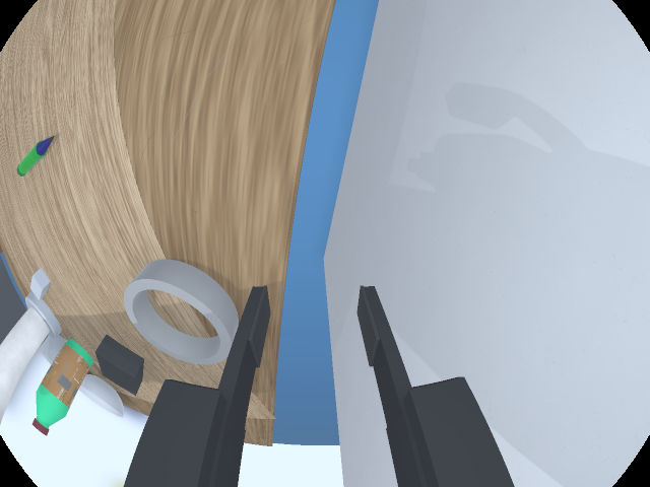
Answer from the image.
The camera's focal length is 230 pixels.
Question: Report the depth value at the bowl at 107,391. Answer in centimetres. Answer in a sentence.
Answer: It's about 24.8 cm away.

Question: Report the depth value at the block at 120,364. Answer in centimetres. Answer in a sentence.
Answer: It's about 17.5 cm away.

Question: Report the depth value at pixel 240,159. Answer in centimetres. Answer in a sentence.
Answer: It's about 11.3 cm away.

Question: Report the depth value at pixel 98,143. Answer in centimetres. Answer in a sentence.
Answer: It's about 9.4 cm away.

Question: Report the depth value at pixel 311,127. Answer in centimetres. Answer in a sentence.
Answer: It's about 89.1 cm away.

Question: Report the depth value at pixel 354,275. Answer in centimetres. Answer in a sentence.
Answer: It's about 58.3 cm away.

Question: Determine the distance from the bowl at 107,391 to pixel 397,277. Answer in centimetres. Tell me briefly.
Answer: Best guess: 59.5 cm.

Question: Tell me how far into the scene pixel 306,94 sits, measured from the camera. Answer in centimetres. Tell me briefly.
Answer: About 10.0 cm from the camera.

